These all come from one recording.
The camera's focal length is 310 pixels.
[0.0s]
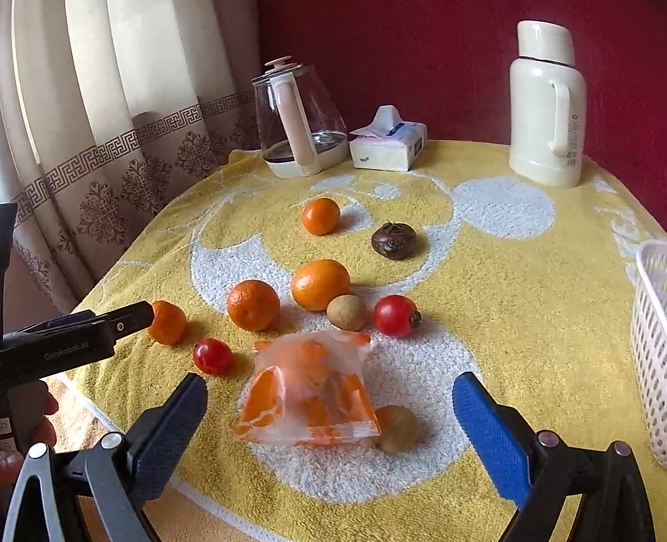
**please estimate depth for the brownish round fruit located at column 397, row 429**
13.1 cm.

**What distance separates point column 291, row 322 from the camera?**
The camera is 23.2 cm from point column 291, row 322.

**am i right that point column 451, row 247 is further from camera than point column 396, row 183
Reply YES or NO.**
NO

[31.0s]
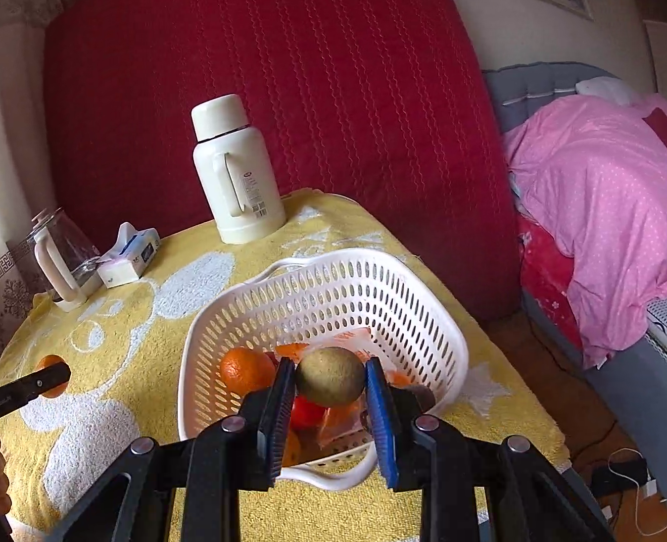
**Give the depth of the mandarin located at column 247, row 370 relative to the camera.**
19.2 cm or so.

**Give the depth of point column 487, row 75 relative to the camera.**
That's 105.1 cm.

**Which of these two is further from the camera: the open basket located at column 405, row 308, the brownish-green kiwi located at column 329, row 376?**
The open basket is the farther one.

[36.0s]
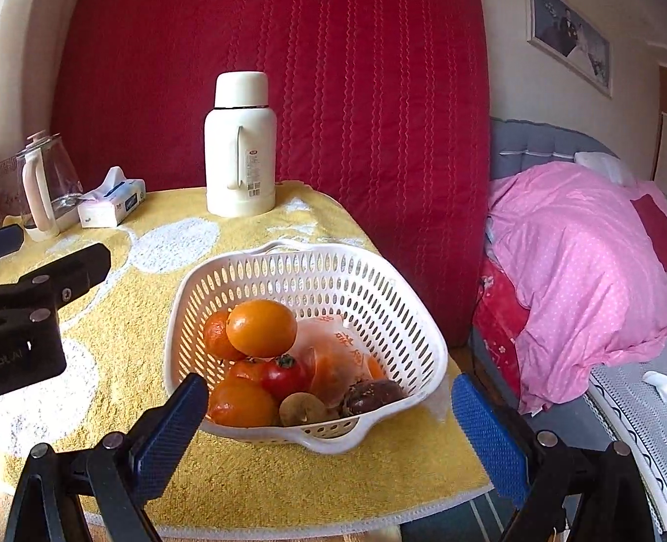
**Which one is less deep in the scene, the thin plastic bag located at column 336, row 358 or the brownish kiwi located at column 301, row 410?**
The brownish kiwi is the nearer one.

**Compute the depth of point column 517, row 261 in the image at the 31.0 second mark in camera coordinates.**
109.1 cm from the camera.

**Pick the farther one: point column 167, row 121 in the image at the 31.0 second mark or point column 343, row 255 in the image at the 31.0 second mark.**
Looks like point column 167, row 121 in the image at the 31.0 second mark.

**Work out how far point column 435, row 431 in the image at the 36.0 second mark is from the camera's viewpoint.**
Somewhere near 19.6 cm.

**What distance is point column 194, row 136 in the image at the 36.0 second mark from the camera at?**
86.5 cm.

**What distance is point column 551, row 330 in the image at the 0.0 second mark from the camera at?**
Point column 551, row 330 in the image at the 0.0 second mark sits about 17.4 cm away.

